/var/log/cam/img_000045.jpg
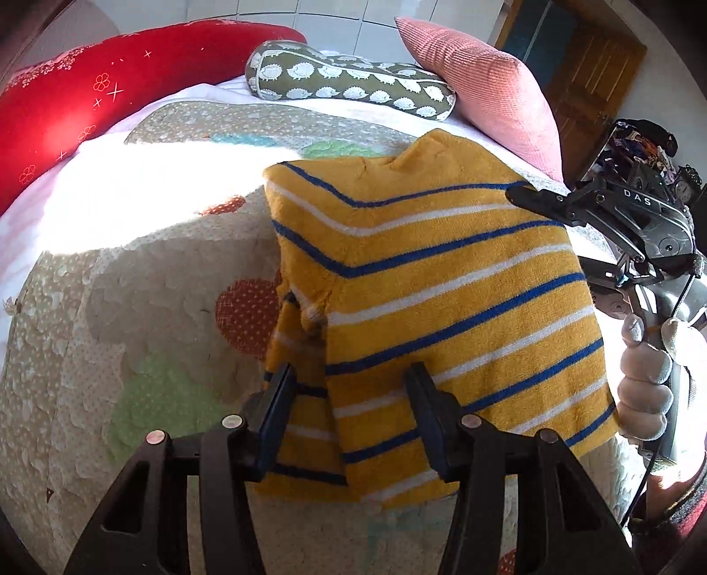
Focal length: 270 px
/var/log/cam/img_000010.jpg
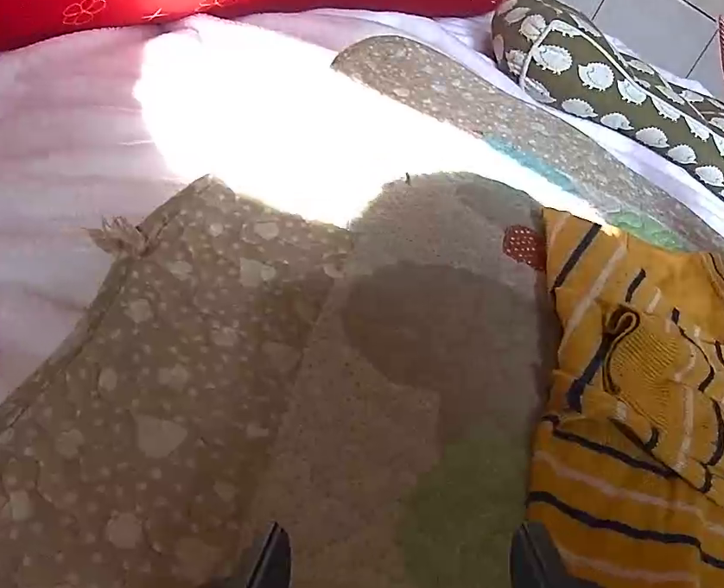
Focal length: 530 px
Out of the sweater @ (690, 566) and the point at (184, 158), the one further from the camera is the point at (184, 158).
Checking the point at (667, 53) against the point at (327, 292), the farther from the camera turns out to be the point at (667, 53).
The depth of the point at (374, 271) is 10 inches.
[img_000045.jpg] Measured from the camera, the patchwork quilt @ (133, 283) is 6 inches away.
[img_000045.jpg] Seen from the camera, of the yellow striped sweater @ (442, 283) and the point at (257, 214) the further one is the point at (257, 214).
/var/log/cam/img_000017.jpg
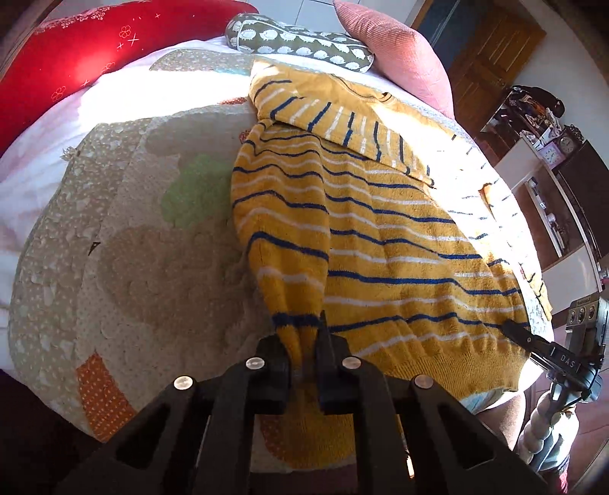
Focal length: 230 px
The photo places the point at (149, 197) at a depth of 7 inches.
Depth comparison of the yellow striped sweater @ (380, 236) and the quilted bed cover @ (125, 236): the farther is the yellow striped sweater.
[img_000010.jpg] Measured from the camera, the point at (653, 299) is 12 inches away.
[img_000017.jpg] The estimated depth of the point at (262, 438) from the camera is 5 inches.
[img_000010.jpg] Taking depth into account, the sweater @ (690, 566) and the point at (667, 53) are 82 inches apart.
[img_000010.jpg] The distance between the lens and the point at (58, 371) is 7 inches.
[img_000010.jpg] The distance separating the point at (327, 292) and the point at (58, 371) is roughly 5 inches.
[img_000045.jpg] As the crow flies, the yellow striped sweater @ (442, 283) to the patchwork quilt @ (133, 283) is 8 inches.
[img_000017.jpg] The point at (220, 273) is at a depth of 6 inches.
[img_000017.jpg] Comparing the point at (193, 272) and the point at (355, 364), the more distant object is the point at (193, 272).
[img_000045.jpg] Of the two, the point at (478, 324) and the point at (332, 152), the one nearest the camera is the point at (478, 324).
